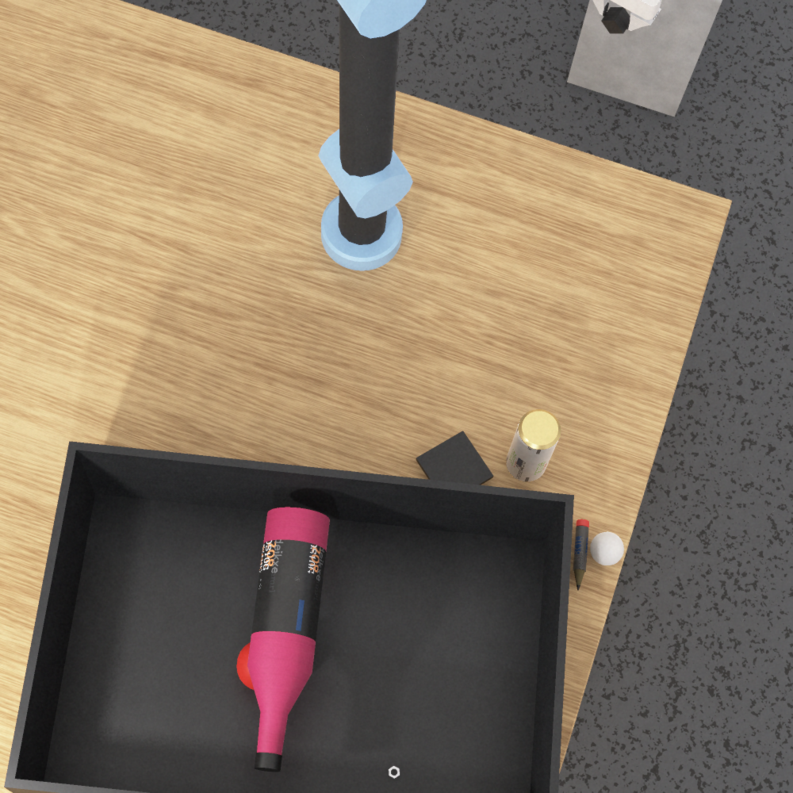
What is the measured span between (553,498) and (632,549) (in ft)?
2.92

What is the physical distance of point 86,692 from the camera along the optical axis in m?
1.82

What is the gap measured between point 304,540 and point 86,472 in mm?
291

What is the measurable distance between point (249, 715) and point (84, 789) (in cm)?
26.0

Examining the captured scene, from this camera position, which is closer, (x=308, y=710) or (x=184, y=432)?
(x=308, y=710)

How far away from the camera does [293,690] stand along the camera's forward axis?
1.72 meters

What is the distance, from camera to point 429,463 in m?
1.95

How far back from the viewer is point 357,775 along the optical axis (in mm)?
1803

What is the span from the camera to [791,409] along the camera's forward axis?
2.73 meters

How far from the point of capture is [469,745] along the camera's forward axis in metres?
1.82

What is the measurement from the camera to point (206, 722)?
181.7 centimetres

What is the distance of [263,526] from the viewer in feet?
6.27

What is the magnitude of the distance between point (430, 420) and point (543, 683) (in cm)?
38.8

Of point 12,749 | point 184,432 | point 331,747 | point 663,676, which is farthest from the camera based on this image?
point 663,676

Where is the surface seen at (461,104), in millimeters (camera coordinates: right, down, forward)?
(128, -574, 2939)

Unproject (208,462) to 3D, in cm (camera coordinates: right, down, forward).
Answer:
(-22.1, 7.8, 176.4)

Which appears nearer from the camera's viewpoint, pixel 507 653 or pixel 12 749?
pixel 12 749

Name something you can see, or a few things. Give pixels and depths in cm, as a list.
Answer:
- bottle (285, 621): 172.8 cm
- marker (580, 550): 190.8 cm
